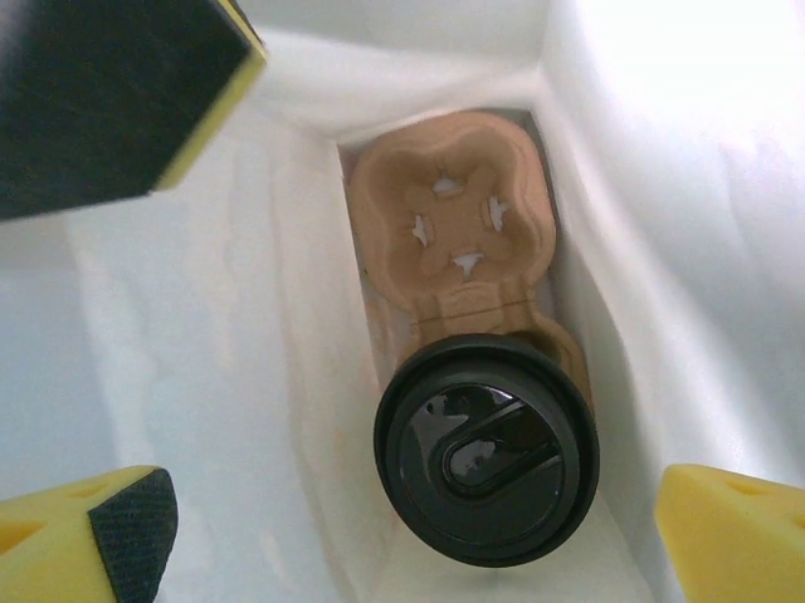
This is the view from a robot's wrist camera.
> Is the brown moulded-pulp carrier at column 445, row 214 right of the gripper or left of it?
right
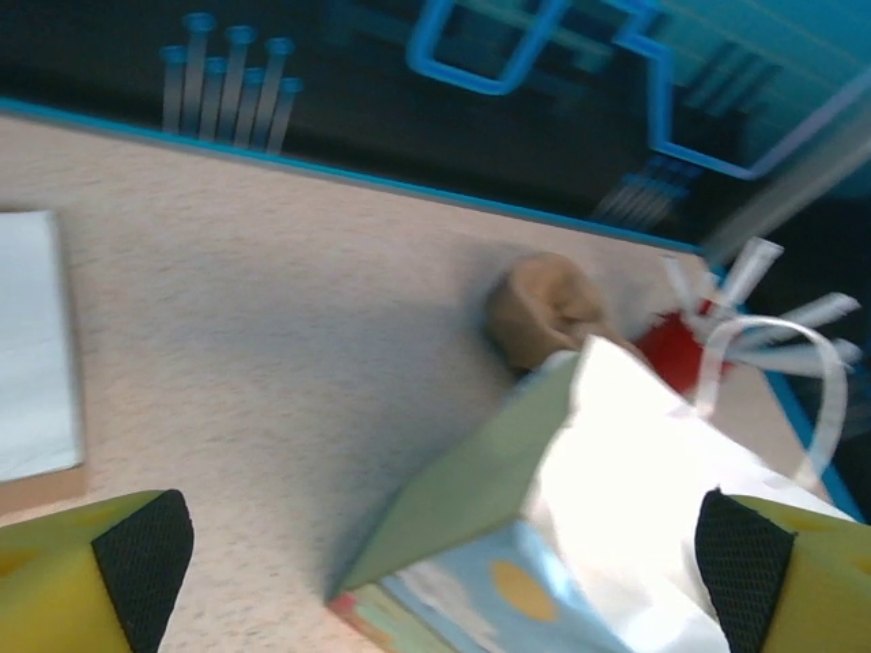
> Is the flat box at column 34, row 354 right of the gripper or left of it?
left
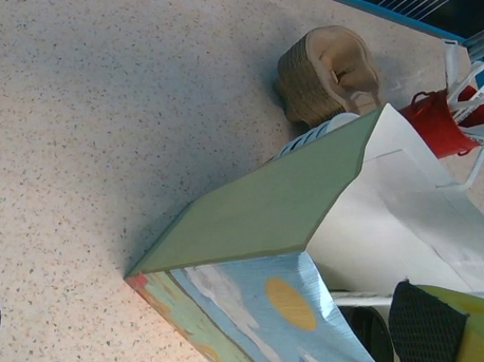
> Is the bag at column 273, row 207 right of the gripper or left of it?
right
